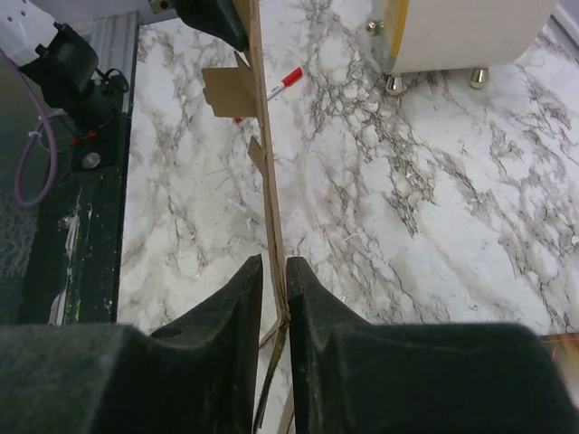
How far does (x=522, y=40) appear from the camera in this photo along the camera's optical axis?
42.9 centimetres

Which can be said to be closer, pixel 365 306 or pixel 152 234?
pixel 365 306

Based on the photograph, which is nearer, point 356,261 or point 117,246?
point 356,261

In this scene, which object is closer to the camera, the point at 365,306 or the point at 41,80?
the point at 365,306

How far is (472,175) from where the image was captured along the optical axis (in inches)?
18.37

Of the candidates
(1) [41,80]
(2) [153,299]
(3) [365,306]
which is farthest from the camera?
(1) [41,80]

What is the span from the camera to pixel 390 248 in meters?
0.43

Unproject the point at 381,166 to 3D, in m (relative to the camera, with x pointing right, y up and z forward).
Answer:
(0.124, 0.071, 0.489)

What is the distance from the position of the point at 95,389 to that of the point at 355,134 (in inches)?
20.45

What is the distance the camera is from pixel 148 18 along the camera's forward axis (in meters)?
0.72

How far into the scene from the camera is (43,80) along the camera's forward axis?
1.552 feet

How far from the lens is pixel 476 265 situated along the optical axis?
1.354 ft

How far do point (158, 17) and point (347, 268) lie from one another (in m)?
0.65

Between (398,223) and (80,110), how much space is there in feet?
1.62

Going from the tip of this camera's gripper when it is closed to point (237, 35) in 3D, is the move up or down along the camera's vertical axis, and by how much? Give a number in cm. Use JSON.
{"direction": "up", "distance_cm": 14.3}

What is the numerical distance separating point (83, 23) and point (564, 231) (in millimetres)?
919

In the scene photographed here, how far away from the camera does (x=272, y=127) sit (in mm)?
543

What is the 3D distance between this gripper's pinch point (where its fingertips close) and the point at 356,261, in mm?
297

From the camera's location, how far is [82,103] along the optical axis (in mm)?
527

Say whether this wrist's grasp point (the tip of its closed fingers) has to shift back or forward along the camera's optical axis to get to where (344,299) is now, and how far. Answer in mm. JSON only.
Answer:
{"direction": "forward", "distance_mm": 263}

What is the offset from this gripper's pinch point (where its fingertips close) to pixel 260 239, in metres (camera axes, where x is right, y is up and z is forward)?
(-0.033, -0.008, 0.311)

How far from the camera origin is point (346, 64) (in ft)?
1.92

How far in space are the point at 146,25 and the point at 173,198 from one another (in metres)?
0.42

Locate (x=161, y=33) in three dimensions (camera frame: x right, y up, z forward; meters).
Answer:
(-0.252, 0.361, 0.686)

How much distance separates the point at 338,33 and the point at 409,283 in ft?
1.50

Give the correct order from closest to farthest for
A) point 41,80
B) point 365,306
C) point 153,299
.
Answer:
point 365,306 < point 153,299 < point 41,80

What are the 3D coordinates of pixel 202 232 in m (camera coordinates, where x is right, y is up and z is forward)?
(-0.118, -0.019, 0.474)
